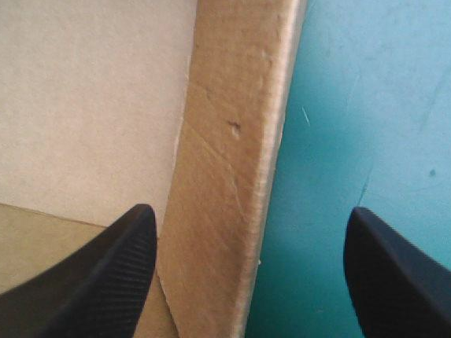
<question>Is the brown cardboard box located at column 95, row 46 positioned to the left or right of the gripper in this frame?</question>
<answer>left</answer>
<question>Compute the up-down displacement of the brown cardboard box located at column 95, row 46 from the gripper's pointing axis in the tool frame. Use inches.</question>
<answer>up: 1.5</answer>
